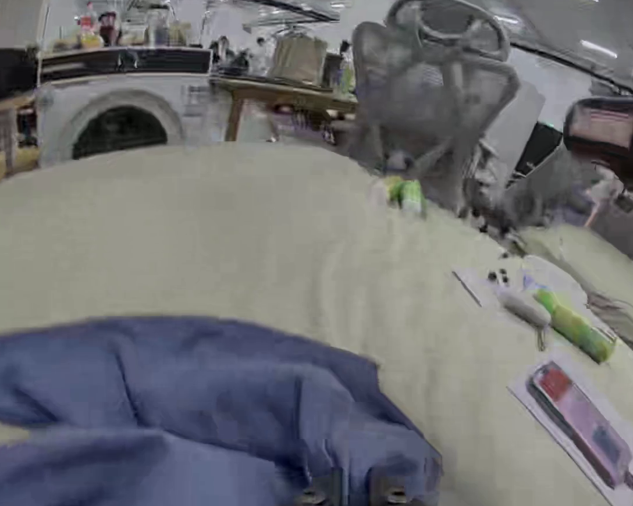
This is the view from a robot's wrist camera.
**Question:** Please compare the surface at x=387, y=129 and the surface at x=311, y=80 and say which is nearer to the camera. Answer in a sentence.
**Answer:** For the surface at x=387, y=129 versus the surface at x=311, y=80, closer to the camera is the surface at x=387, y=129.

**Question:** Please compare the surface at x=485, y=469 and the surface at x=493, y=367 and say which is nearer to the camera. Answer in a sentence.
**Answer:** For the surface at x=485, y=469 versus the surface at x=493, y=367, closer to the camera is the surface at x=485, y=469.

**Question:** Please compare the surface at x=404, y=328 and the surface at x=484, y=203 and say which is nearer to the camera. Answer in a sentence.
**Answer:** For the surface at x=404, y=328 versus the surface at x=484, y=203, closer to the camera is the surface at x=404, y=328.

**Question:** Distance of the surface at x=271, y=399 from the lens in millimetres? Tell me briefly.
**Answer:** The surface at x=271, y=399 sits 176 millimeters from the camera.

**Question:** Measure the surface at x=485, y=469 to the surface at x=493, y=367, straight line. (Unit: millimetres) Answer in a sentence.
**Answer:** The real-world distance between the surface at x=485, y=469 and the surface at x=493, y=367 is approximately 133 millimeters.

**Question:** Compute the norm of the vector from the surface at x=387, y=129 to the surface at x=404, y=328. (Unit: millimetres) Answer in a sentence.
**Answer:** The surface at x=387, y=129 and the surface at x=404, y=328 are 871 millimeters apart.

**Question:** Tell me how far it is between the surface at x=484, y=203 and the surface at x=271, y=399. (Unit: millimetres) Answer in a sentence.
**Answer:** Between the surface at x=484, y=203 and the surface at x=271, y=399, the distance is 1794 millimeters.

